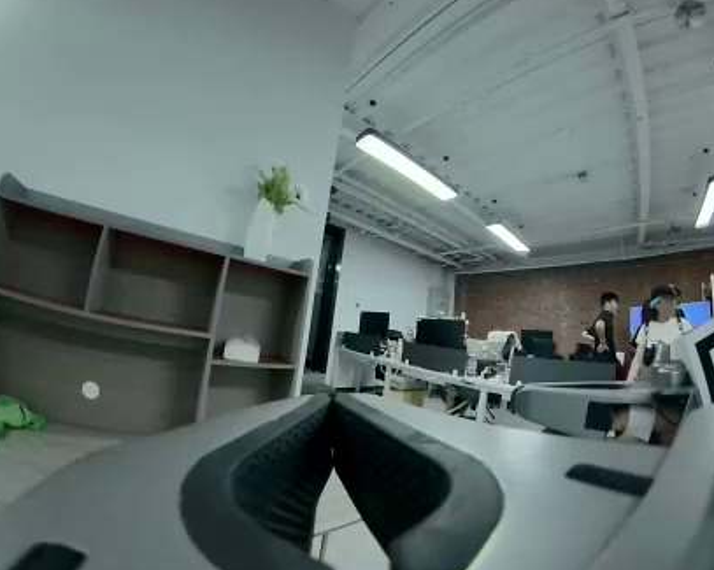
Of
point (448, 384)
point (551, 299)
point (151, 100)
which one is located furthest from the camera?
point (551, 299)

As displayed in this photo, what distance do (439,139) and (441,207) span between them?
4.557ft

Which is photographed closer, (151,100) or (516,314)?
(151,100)

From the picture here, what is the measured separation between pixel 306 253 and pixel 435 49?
163.4cm

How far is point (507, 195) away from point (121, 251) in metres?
3.674

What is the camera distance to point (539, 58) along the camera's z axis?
3.966ft

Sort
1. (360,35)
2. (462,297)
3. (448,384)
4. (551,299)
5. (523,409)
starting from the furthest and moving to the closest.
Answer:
(462,297) > (551,299) > (448,384) > (360,35) > (523,409)

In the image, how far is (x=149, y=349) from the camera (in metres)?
0.594

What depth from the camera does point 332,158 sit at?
1.011 metres

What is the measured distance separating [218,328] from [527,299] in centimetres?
534.8

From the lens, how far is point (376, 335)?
3.427m

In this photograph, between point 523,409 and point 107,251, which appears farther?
point 107,251

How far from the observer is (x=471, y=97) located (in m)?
1.698

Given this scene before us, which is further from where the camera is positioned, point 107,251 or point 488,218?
point 488,218

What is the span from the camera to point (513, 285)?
15.997ft

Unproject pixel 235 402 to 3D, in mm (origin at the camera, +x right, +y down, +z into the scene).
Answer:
(-372, 376, 746)

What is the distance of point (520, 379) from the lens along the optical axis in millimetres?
1975

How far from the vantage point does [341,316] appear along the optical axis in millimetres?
4107

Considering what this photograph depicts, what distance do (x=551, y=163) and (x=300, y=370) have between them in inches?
117.98

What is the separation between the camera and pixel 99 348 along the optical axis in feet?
1.659

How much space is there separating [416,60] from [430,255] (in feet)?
12.161

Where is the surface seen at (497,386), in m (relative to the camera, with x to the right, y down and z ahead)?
(1.185, 0.857, 2.068)

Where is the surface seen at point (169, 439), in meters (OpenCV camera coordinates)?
(-0.057, 0.049, 0.064)
